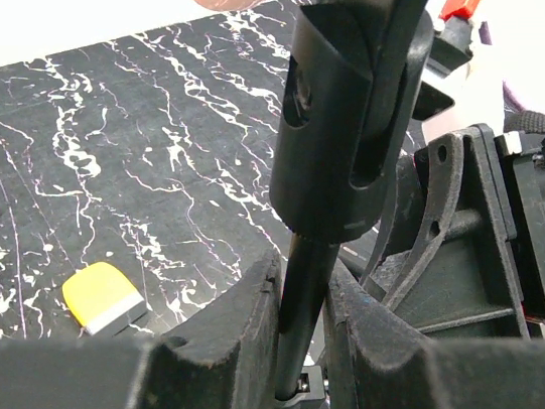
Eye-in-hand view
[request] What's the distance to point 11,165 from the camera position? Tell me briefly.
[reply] In this image, the depth of point 11,165 is roughly 42.1 centimeters.
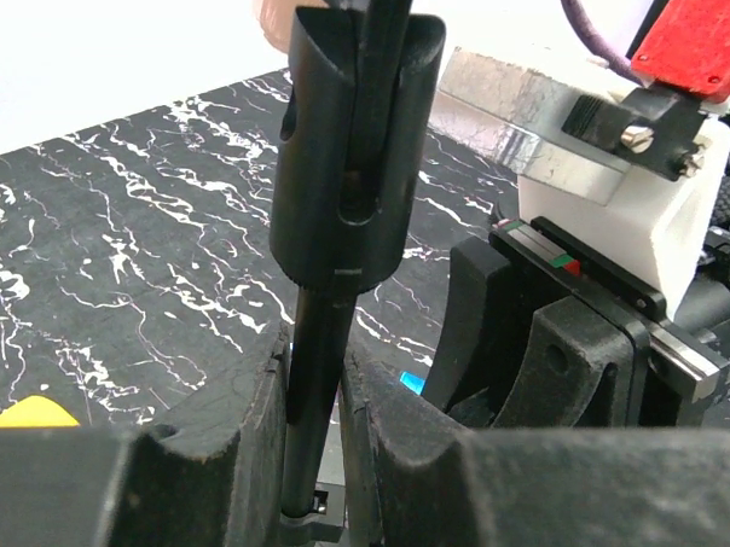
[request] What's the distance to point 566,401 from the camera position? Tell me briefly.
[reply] In this image, the depth of point 566,401 is roughly 13.9 centimeters.
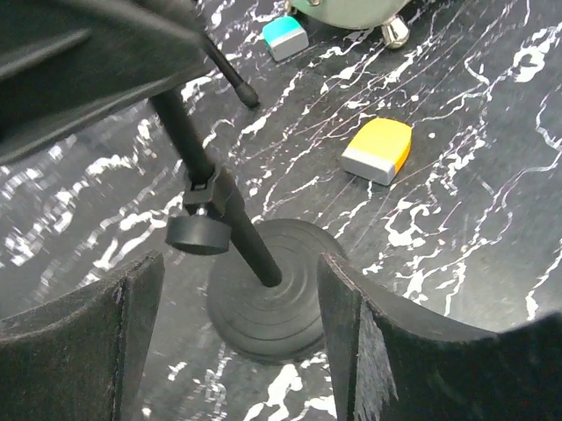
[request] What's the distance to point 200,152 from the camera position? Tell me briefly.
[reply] In this image, the depth of point 200,152 is roughly 16.0 centimeters.
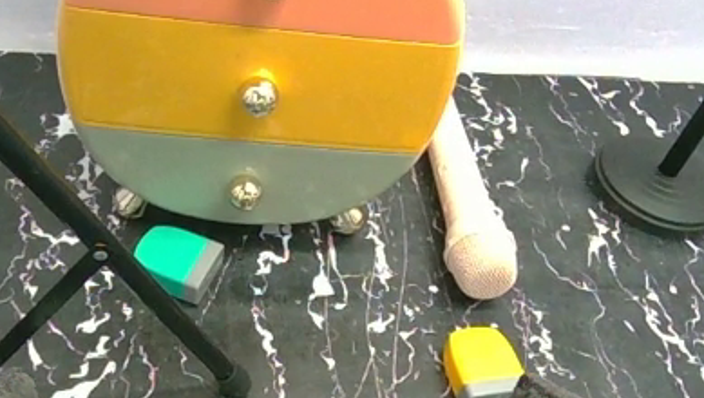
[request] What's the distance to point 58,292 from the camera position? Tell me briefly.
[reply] In this image, the depth of point 58,292 is roughly 35.6 centimeters.
